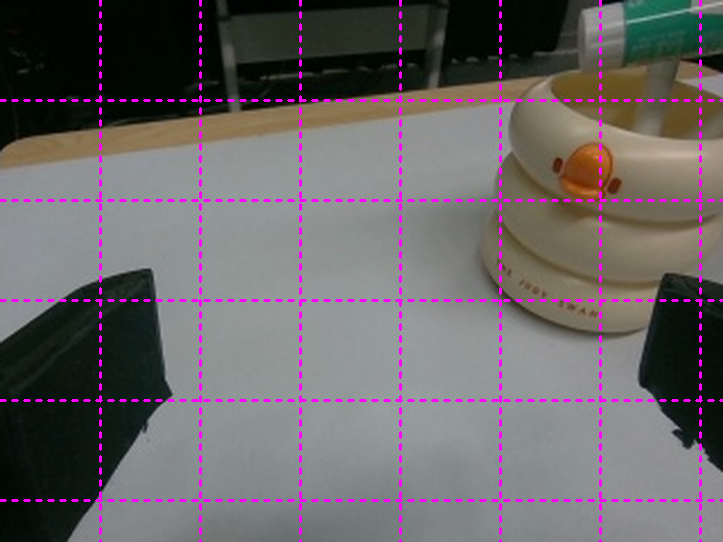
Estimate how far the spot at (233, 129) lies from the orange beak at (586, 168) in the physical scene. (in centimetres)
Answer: About 33.2 centimeters, straight-line.
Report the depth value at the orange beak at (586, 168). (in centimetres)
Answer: Looks like 18.6 centimeters.
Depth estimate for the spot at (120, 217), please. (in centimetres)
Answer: Depth: 29.8 centimeters.
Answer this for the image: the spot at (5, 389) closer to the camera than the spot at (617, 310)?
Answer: yep
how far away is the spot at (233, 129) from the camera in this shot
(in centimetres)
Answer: 43.7 centimeters, roughly.
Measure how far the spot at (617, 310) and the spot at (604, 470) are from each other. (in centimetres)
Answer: 7.2 centimeters or so.
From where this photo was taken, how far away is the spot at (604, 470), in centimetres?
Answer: It's 18.7 centimeters away.
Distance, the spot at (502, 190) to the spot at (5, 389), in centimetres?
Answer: Roughly 21.7 centimeters in a straight line.
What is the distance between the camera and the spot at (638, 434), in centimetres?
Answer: Somewhere near 19.9 centimeters.
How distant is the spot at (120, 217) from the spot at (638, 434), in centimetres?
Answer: Just about 29.5 centimeters.
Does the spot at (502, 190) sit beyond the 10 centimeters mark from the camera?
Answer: yep
